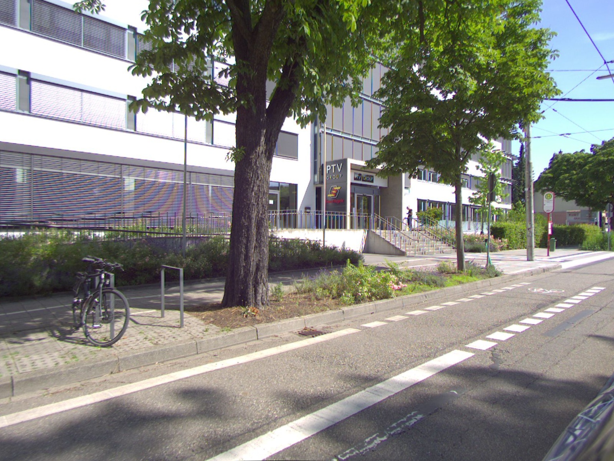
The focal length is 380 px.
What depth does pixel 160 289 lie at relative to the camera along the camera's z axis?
891 cm

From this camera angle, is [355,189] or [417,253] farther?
[355,189]

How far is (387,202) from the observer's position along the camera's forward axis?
1099 inches

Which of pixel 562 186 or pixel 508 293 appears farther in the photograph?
pixel 562 186

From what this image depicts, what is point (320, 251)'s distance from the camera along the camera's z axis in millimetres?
14451

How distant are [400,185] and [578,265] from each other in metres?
11.7

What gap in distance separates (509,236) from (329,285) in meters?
22.7

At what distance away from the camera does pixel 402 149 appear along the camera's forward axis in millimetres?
12551

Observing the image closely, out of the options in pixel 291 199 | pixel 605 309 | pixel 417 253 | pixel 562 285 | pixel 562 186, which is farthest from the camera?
pixel 562 186

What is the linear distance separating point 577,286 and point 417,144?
5756mm

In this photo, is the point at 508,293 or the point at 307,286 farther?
the point at 508,293

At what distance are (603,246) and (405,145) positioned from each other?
84.1 ft

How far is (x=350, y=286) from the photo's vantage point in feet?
25.8

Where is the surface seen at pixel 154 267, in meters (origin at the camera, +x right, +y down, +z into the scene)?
(-3.93, 0.93, 9.62)

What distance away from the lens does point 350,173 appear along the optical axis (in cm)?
2523

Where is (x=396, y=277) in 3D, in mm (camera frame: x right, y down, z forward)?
(2213, 1111, 9623)

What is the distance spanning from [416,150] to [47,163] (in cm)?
1397

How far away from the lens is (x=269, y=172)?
73.5 feet

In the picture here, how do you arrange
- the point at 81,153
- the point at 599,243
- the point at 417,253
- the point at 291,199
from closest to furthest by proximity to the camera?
the point at 81,153, the point at 417,253, the point at 291,199, the point at 599,243

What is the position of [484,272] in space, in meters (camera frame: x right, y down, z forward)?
(5.96, 1.34, 13.24)

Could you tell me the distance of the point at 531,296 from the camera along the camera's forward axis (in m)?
9.25

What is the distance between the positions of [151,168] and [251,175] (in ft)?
19.2

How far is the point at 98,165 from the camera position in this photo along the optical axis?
1572cm
